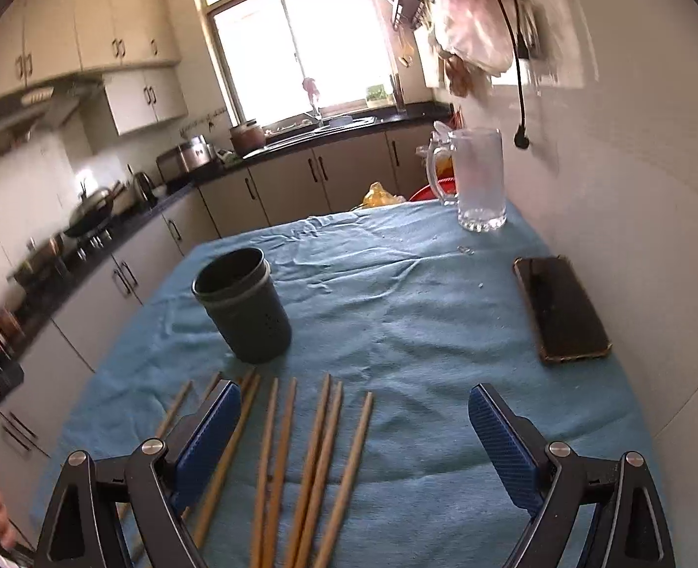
Say which is more distant from the camera: the spot at pixel (411, 168) or the table at (408, 304). -> spot at pixel (411, 168)
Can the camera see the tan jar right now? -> no
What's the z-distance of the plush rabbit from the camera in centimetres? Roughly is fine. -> not in this picture
